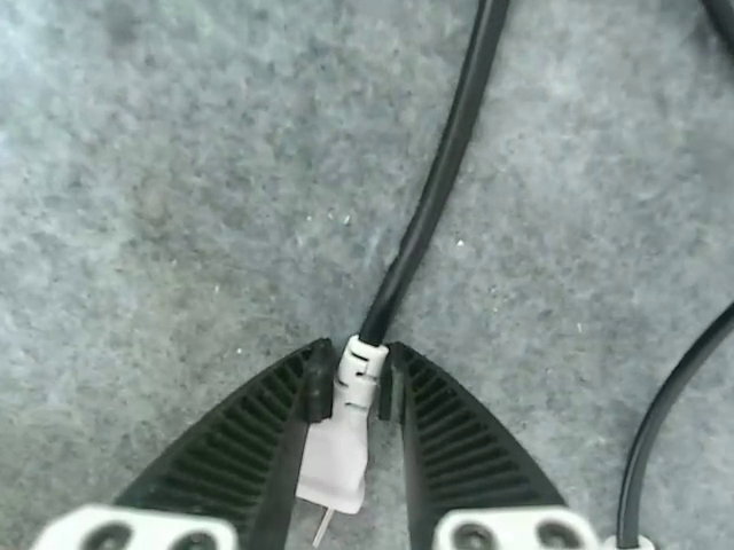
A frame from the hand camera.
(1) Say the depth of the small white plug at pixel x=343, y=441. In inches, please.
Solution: 5 in
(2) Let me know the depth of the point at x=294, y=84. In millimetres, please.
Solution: 105 mm
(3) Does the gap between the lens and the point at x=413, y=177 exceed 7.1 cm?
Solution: yes
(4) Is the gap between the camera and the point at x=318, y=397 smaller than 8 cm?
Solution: no
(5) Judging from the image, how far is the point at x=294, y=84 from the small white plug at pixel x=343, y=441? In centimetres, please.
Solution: 8 cm
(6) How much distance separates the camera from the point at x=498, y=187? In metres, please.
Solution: 0.11 m
